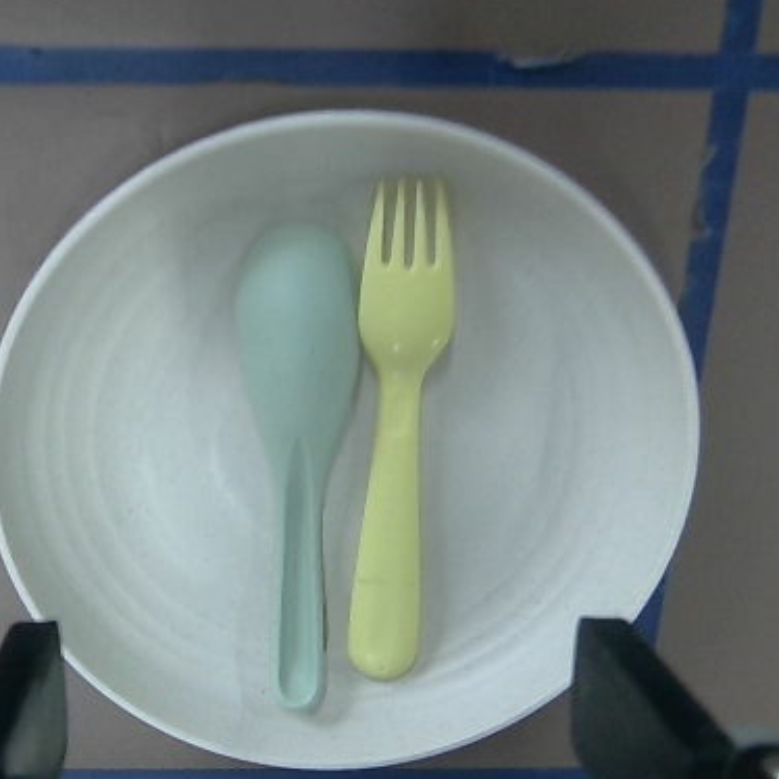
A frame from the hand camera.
How far must I translate sideways so my jaws align with the plate at 121,457? Use a full sentence.
Answer: To be in line with the plate at 121,457, the fingertips should slide 0.053 m left.
How far must I push the gripper forward so the fingertips line up with the plate at 121,457? Use a full sentence.
Answer: Along the tool axis, the plate at 121,457 sits beyond the tool tip by 0.139 m.
